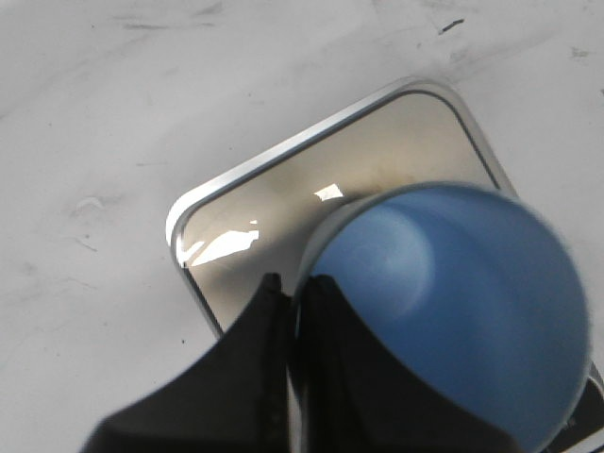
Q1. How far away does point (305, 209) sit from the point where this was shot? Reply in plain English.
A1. I'd estimate 19.3 centimeters.

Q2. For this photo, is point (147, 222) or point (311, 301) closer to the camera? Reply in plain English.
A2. The closer one is point (311, 301).

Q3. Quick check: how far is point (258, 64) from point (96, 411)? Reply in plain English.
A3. My estimate is 18.6 centimeters.

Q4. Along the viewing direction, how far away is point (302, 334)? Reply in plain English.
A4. Close to 11.5 centimeters.

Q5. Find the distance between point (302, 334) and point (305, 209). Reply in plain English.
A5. It's about 8.3 centimeters.

